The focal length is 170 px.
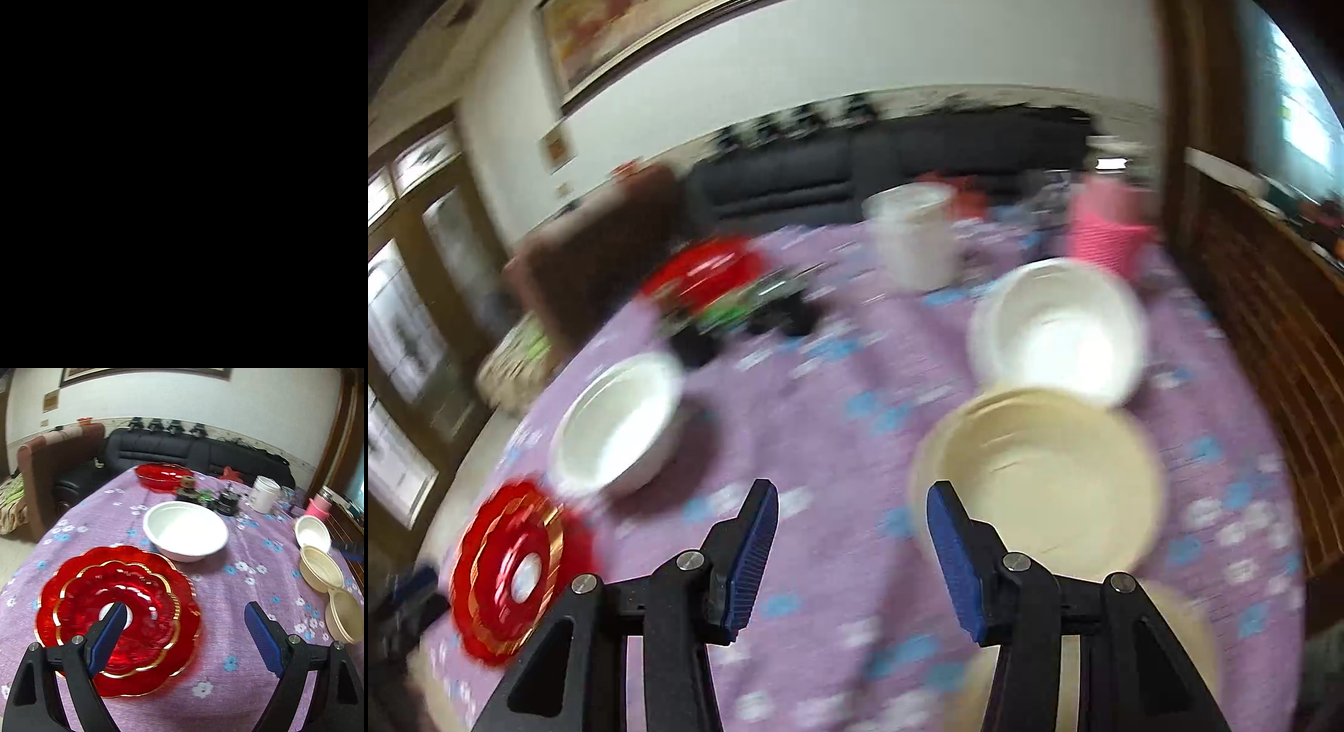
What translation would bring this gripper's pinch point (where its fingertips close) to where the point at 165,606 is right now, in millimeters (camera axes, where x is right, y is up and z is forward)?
(-25, -33, 85)

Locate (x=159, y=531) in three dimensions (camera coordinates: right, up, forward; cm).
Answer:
(-4.2, 3.7, 32.9)

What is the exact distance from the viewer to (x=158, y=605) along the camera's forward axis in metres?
0.218

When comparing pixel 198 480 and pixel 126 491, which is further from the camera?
pixel 198 480

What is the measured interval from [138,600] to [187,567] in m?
0.107

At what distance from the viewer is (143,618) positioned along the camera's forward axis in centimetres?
20.7

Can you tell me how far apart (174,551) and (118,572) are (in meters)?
0.088

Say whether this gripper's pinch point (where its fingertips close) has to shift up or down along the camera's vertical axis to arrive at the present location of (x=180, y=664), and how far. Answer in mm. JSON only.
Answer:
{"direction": "down", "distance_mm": 74}

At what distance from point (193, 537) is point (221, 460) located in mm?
1243

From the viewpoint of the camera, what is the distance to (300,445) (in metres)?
1.222

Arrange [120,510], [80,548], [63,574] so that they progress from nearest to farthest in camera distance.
[63,574] → [80,548] → [120,510]

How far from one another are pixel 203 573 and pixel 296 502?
0.524 meters

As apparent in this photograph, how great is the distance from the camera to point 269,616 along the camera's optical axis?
24.6cm

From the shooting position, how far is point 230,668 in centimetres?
17.8

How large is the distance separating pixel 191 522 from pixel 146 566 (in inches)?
6.23

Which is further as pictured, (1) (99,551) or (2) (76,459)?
(2) (76,459)

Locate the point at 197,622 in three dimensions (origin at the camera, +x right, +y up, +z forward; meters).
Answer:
(0.017, -0.081, 0.180)

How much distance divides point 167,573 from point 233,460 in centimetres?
140.8

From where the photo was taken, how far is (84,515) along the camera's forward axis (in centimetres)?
34.5

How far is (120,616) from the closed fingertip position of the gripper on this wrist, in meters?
0.052

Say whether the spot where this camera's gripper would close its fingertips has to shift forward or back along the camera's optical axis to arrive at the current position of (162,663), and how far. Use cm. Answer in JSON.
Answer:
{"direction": "forward", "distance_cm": 2.1}

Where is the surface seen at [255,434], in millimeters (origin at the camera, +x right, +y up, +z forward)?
(695, 1128, 1275)

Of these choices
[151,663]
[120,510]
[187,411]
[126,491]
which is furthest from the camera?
[187,411]

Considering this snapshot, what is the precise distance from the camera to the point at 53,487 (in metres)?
0.991

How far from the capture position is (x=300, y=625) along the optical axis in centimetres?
23.4

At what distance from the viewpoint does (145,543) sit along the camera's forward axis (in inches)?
12.62

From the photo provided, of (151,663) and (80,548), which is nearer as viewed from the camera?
(151,663)
